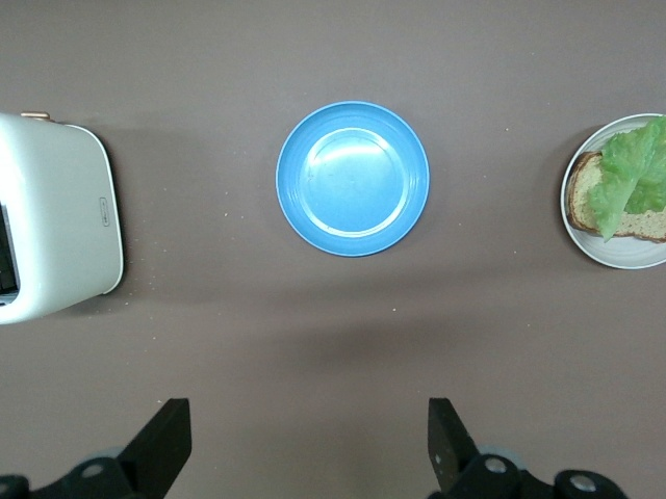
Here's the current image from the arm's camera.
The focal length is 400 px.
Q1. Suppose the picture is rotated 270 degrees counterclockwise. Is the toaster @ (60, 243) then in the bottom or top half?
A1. top

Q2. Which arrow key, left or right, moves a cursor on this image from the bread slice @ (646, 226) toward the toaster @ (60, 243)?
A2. left

